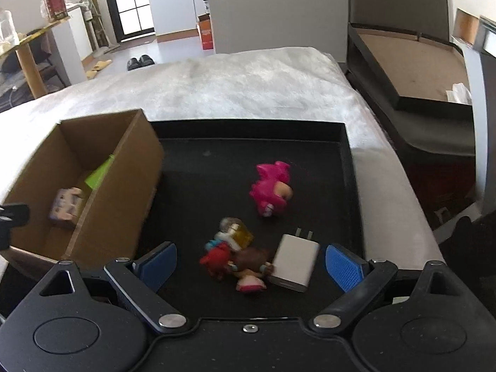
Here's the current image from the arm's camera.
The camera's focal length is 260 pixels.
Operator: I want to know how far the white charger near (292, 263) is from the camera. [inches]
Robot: About 9.0 in from the camera.
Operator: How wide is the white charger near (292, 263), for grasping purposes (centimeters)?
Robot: Probably around 3.7 cm.
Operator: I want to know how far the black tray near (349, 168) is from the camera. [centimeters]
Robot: Its depth is about 29.5 cm.
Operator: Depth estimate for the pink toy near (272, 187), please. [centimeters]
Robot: It's 27.2 cm away.
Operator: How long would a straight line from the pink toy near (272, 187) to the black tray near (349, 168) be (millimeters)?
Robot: Around 99 mm, point to point.
